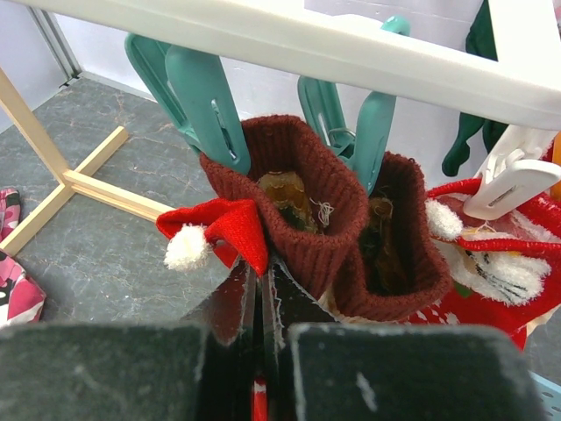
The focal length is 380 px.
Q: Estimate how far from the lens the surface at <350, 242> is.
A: Estimated at 113mm.
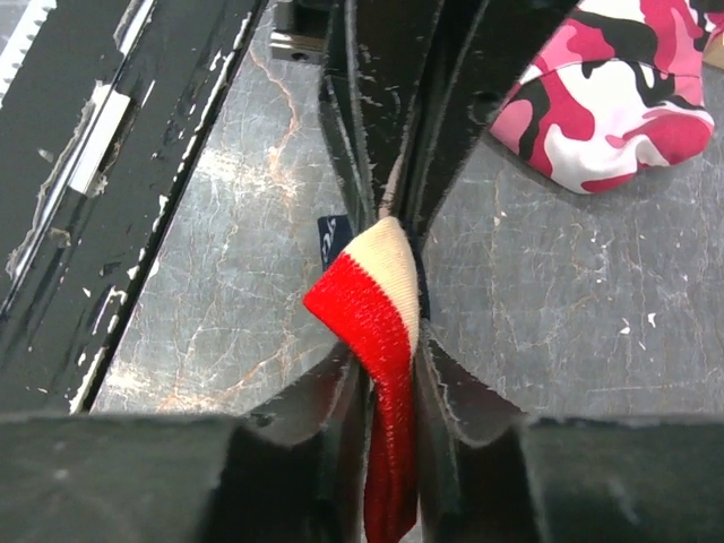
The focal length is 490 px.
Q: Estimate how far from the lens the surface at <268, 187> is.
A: Estimated at 336mm.
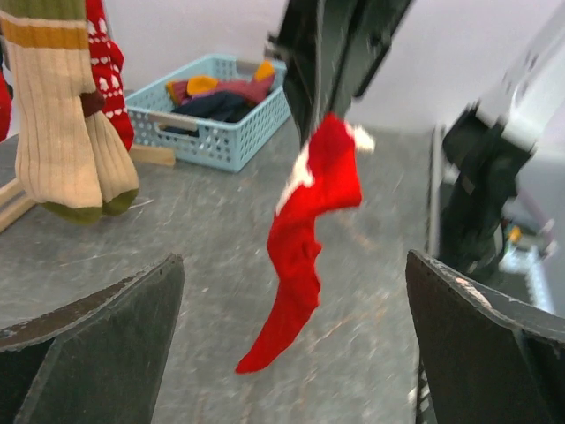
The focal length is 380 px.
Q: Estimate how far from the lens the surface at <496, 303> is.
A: Estimated at 91mm.
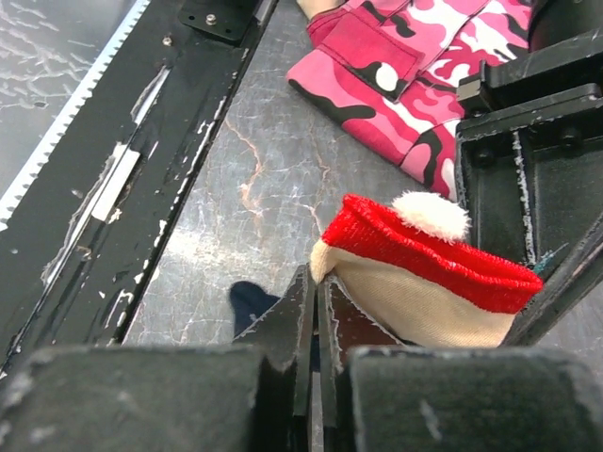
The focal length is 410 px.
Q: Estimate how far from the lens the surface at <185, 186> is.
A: Estimated at 370mm.
